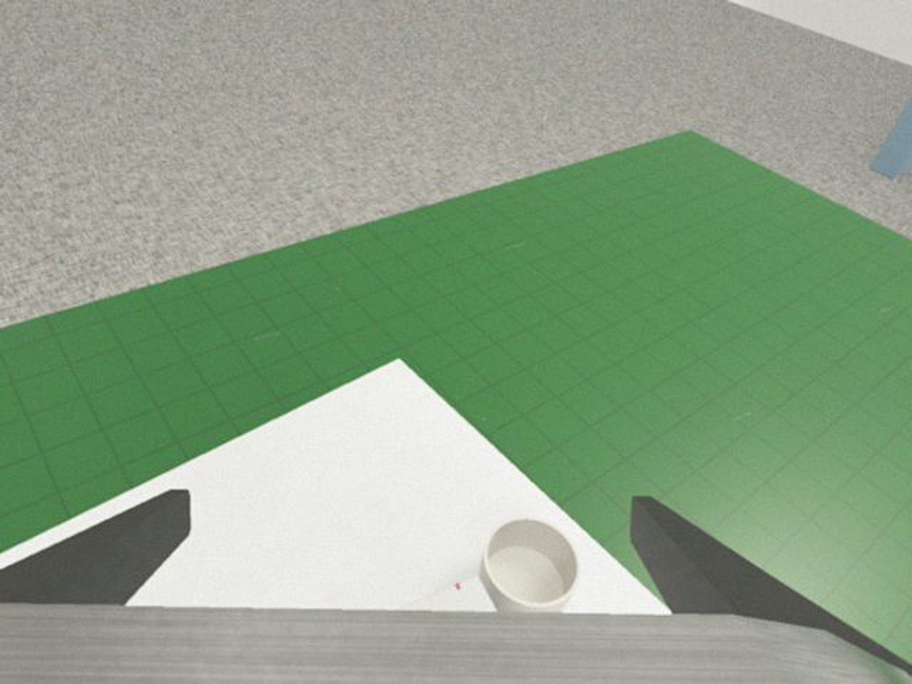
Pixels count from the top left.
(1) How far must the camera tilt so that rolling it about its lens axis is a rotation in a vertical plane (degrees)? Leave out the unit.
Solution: 41
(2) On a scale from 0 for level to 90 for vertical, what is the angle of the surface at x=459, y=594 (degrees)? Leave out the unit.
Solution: 0
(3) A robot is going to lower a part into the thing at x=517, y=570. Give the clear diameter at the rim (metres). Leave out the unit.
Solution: 0.032
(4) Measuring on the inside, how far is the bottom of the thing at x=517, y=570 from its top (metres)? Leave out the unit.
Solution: 0.018
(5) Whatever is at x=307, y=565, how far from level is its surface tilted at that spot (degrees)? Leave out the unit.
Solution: 0
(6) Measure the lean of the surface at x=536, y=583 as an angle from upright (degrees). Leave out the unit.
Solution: 90
